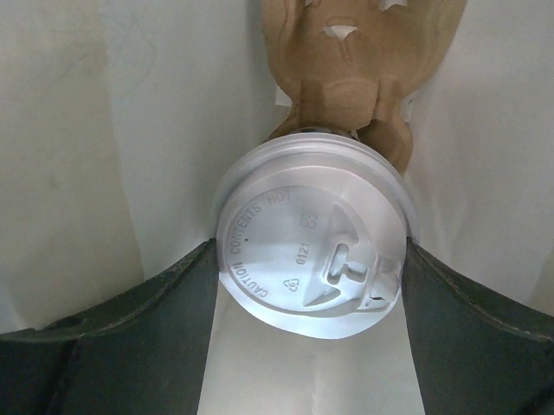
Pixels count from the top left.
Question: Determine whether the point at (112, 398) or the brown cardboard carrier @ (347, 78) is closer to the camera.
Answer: point at (112, 398)

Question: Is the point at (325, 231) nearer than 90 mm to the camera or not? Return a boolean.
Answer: false

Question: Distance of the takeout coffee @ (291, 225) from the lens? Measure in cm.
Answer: 14.2

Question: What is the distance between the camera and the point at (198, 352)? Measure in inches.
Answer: 4.7

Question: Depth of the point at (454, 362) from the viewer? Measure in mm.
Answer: 88

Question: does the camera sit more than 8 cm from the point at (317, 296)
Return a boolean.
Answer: true

